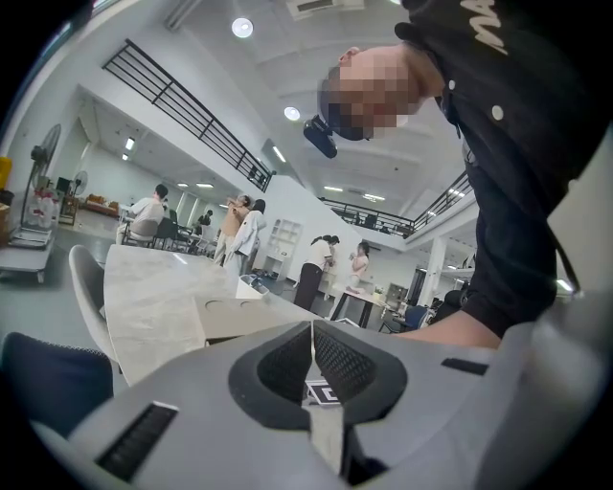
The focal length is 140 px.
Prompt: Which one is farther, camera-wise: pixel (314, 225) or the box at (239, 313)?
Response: Pixel (314, 225)

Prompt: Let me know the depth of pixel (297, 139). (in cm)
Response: 624.5 cm

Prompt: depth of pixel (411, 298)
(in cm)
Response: 601.7 cm

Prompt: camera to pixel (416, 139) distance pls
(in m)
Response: 3.781 m

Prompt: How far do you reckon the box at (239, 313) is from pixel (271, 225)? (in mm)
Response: 4892 mm

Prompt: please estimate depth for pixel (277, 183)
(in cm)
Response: 543.4 cm

